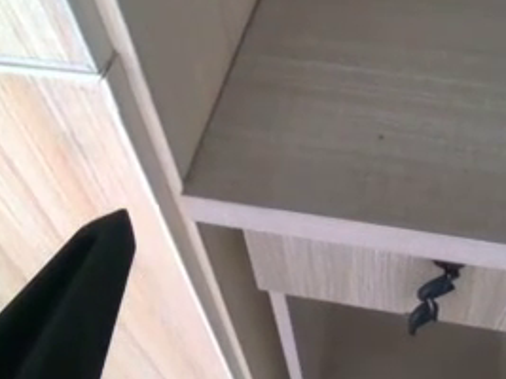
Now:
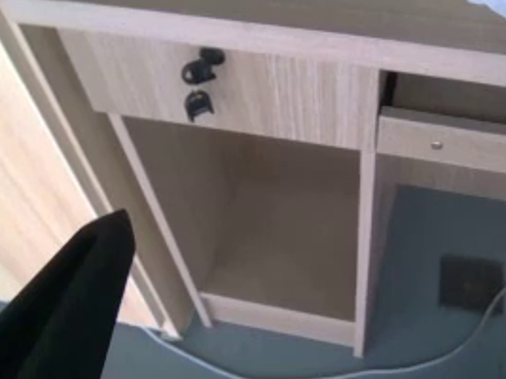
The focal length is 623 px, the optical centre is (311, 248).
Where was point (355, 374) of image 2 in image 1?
out of view
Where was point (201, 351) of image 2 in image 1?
out of view
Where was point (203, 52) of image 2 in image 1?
[441, 264]
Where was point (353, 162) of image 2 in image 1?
hidden
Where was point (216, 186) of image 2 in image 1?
hidden
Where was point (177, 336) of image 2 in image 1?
out of view
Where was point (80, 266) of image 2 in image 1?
on the gripper
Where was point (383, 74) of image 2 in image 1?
out of view
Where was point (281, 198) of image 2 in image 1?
hidden
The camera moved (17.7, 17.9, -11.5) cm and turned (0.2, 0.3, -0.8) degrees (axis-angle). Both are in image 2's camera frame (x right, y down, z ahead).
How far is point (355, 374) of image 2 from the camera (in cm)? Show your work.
In image 1: out of view, so can't triangulate
Depth by eye ≈ 109.3 cm
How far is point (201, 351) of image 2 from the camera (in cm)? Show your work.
In image 1: out of view, so can't triangulate
Depth by eye ≈ 112.9 cm
